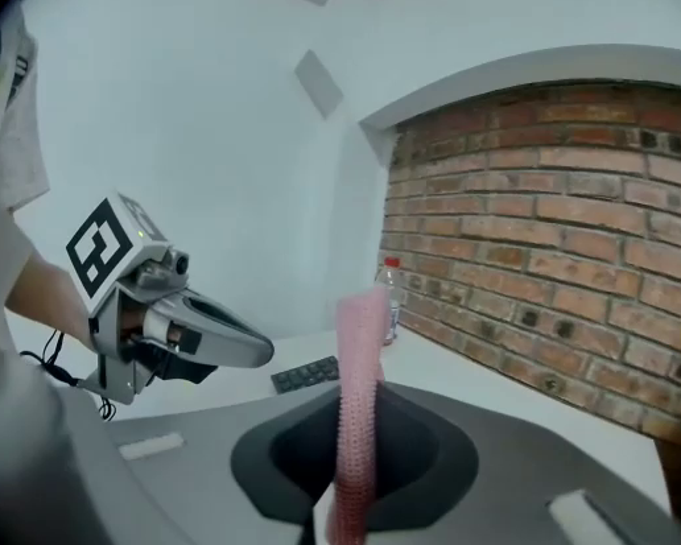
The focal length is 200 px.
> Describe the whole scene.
A pink, fabric-like item hangs in front of the camera, between the dark parts of the gripper. On the left, a person's arm reaches in with a grey gripper that carries a black and white square marker. Behind them, a dark keypad or keyboard and a clear bottle with a red cap sit on a white surface, next to a white wall and an arched section of brick.
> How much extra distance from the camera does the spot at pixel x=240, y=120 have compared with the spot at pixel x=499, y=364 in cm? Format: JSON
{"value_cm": 20.6}
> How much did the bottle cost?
The photo can't tell me that.
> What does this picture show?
A gripper camera's view of a pink textured cloth held up over a white table, with another hand-held gripper to the left and a brick wall behind.
